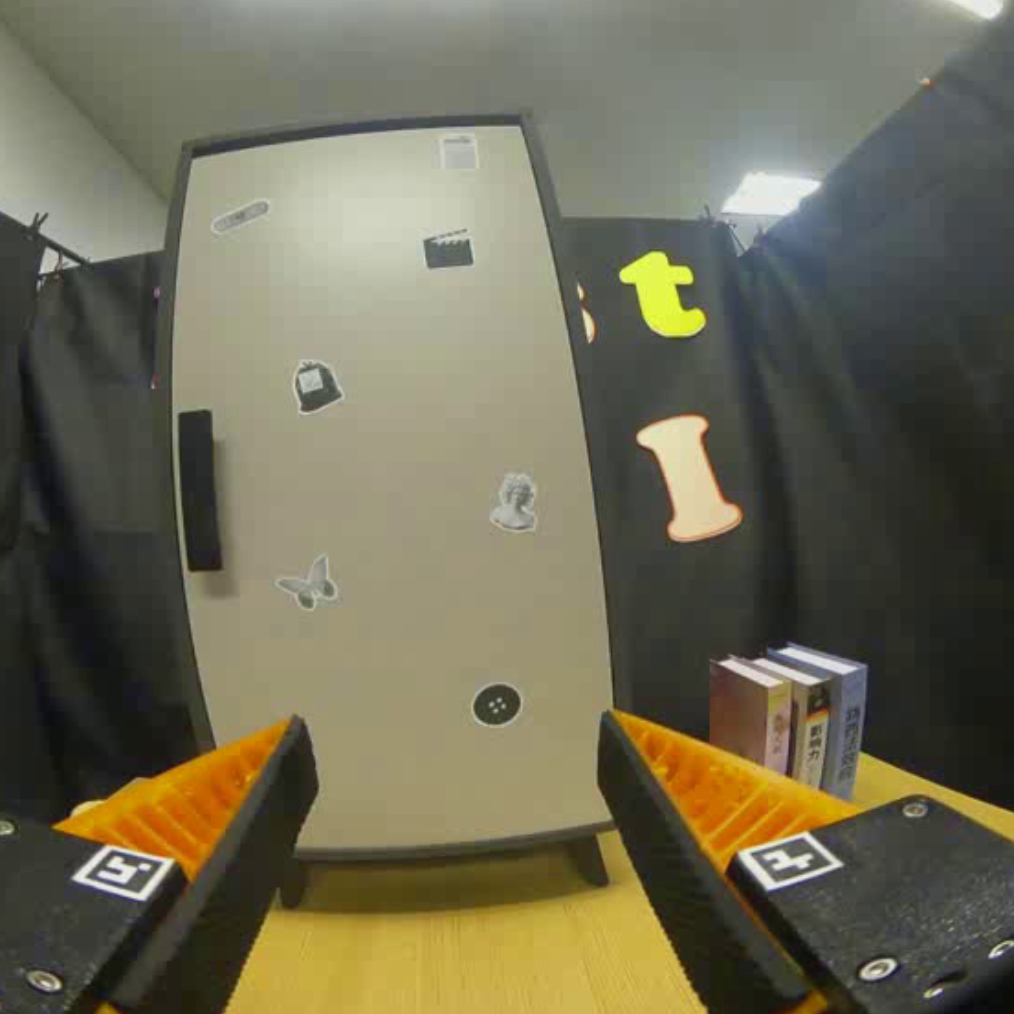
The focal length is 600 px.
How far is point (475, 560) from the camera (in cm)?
44.2
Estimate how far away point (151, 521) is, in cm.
112.3
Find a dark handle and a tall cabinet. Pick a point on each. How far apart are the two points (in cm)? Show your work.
Dark handle: at (200, 492), depth ≈ 42.8 cm
Tall cabinet: at (391, 505), depth ≈ 44.4 cm
Difference across the image ≈ 14.6 cm
Depth difference = 44.4 - 42.8 = 1.6 cm
Distance = sqrt(difference across the image^2 + depth difference^2) = sqrt(14.6^2 + 1.6^2) = 14.7 cm
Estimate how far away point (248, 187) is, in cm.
47.4
